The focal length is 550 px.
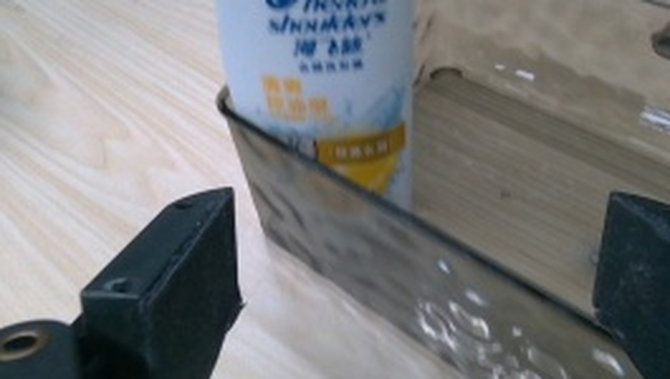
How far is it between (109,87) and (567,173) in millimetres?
259

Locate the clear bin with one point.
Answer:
(484, 296)

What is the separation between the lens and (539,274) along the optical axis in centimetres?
22.5

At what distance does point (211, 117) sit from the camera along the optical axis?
305 mm

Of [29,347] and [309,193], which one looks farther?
[309,193]

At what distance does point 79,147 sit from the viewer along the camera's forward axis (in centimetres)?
29.7

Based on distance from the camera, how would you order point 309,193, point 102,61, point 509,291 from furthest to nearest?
point 102,61 → point 309,193 → point 509,291

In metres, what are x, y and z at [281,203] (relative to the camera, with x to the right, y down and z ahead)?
(-0.020, 0.005, 0.212)

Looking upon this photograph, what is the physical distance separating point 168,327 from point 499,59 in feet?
0.855

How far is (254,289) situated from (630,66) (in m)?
0.195

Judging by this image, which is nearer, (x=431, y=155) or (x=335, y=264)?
(x=335, y=264)

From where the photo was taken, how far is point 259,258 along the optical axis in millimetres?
242

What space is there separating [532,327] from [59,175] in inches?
9.53

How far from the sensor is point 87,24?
376mm

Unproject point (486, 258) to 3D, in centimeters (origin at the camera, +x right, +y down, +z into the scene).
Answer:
(3.9, 1.8, 14.1)

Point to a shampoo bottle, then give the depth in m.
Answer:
(317, 18), 0.154 m

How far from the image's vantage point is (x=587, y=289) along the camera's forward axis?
219 mm

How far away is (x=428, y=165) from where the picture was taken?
0.884ft

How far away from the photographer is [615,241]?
9.1 centimetres
